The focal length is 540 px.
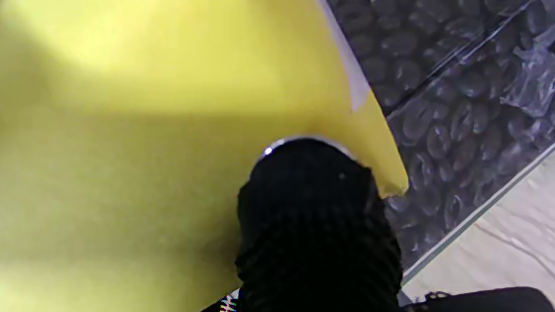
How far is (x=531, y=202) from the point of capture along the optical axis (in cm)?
25.7

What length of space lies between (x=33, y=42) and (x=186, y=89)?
0.022 m

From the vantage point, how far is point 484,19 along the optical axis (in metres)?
0.154

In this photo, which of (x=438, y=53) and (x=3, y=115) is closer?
(x=3, y=115)

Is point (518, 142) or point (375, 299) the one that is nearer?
point (375, 299)

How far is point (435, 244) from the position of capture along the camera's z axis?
6.06 inches

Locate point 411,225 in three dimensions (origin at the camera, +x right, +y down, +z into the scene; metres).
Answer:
(0.037, 0.019, 0.149)

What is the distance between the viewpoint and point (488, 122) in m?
0.156

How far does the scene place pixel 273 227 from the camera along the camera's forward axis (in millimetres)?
74

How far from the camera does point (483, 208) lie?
15.9cm

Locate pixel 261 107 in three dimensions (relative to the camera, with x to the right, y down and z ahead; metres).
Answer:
(-0.003, -0.007, 0.086)

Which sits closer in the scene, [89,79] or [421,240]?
[89,79]

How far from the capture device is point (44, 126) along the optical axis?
0.269 ft

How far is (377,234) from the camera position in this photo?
7.5 centimetres

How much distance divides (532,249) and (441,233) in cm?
15.5

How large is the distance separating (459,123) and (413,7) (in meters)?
0.034

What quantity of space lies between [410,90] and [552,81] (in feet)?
0.164

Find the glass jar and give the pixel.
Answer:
(482, 41)
